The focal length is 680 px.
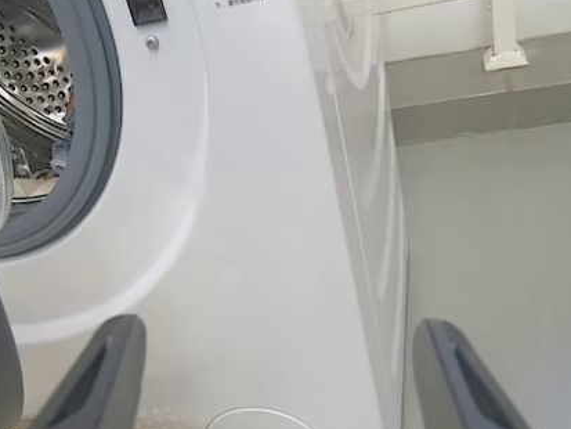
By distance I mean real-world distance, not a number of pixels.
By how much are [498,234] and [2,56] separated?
2.139ft

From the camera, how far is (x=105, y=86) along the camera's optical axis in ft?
1.397

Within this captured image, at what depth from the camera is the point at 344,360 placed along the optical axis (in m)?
0.495

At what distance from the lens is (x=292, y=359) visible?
50.2 centimetres

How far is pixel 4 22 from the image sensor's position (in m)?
0.738

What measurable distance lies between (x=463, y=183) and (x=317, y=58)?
691 millimetres

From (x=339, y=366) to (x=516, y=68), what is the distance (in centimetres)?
81.8

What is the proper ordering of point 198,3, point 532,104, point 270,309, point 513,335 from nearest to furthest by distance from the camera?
point 198,3
point 270,309
point 513,335
point 532,104

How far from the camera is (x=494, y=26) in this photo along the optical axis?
112.5 cm

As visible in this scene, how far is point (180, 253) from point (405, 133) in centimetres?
75.0

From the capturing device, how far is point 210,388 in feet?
1.749

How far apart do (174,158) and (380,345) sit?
0.223m

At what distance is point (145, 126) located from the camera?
0.440 meters

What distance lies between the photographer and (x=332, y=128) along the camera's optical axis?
0.419 metres

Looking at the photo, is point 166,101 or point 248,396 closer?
point 166,101

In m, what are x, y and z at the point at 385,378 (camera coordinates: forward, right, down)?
(0.537, 0.079, 0.130)

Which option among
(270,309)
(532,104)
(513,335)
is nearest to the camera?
(270,309)

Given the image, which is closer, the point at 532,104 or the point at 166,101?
the point at 166,101

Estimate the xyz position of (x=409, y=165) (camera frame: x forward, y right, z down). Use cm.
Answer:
(112.8, 20.6, -8.0)

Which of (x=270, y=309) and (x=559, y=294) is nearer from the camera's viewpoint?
(x=270, y=309)

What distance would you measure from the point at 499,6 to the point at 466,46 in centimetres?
10.3

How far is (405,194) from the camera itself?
1041 mm

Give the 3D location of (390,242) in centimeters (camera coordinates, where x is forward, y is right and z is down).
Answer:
(64.8, 10.0, 2.8)
